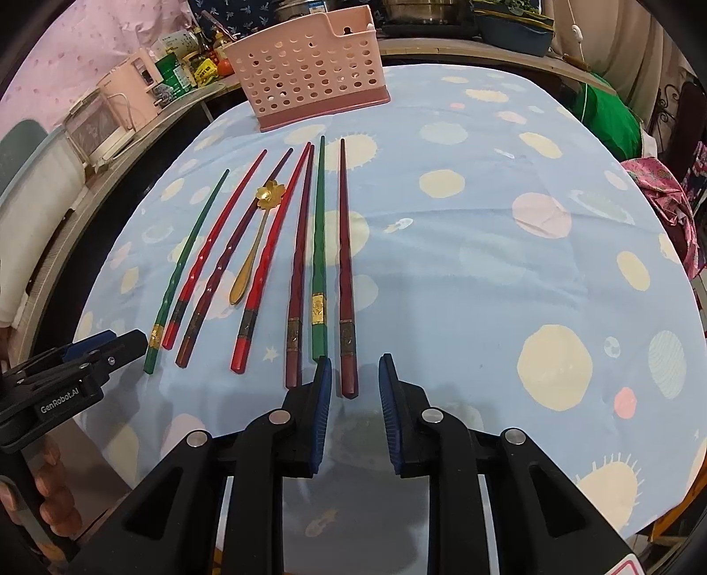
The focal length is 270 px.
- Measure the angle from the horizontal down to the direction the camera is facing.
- 56 degrees.
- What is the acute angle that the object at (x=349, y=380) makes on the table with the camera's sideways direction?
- 89 degrees.
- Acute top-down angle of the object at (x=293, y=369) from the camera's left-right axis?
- 89 degrees.
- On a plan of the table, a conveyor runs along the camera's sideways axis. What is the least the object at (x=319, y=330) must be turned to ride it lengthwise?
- 89 degrees.
